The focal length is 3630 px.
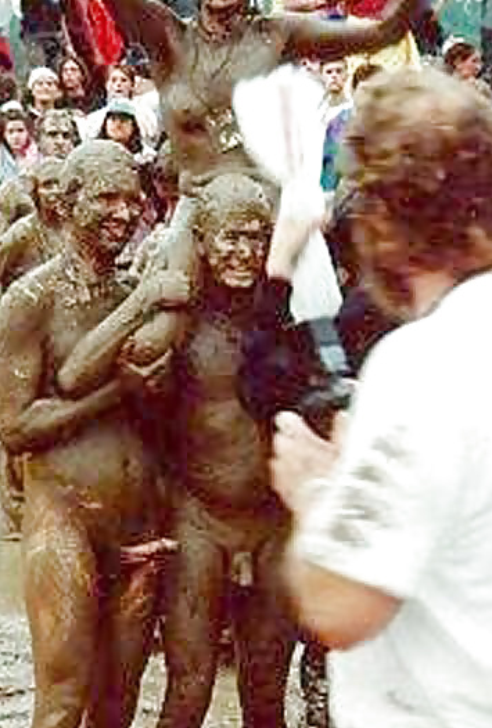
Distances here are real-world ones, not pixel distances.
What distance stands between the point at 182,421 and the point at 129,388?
0.64 feet

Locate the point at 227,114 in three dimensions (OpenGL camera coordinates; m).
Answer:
(-0.03, 0.38, -5.56)

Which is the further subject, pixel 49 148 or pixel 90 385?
pixel 49 148

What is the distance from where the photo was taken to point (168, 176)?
577 cm

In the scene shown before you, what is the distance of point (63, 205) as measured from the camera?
529 centimetres

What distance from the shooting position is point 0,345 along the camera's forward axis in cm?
524

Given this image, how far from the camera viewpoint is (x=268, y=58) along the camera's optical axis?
18.4ft

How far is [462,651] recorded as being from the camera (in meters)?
2.73

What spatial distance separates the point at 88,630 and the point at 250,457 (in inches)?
14.9

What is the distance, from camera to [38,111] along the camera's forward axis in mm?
13109

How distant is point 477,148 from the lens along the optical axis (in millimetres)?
2912

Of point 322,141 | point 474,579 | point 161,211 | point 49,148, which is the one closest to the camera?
point 474,579

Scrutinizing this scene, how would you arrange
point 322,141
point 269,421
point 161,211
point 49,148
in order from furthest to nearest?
point 49,148, point 161,211, point 269,421, point 322,141

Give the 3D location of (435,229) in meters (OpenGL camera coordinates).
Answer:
(0.15, 0.11, -2.92)

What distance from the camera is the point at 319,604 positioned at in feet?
8.94

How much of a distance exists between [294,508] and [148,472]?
2353mm

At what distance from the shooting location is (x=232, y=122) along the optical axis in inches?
219

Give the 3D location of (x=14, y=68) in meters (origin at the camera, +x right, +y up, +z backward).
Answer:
(-0.92, 1.17, -14.36)

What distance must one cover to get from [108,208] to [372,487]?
253cm

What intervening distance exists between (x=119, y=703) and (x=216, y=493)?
0.36m

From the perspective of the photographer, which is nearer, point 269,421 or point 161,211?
point 269,421

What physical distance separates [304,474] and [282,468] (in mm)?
35

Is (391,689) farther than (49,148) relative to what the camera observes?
No
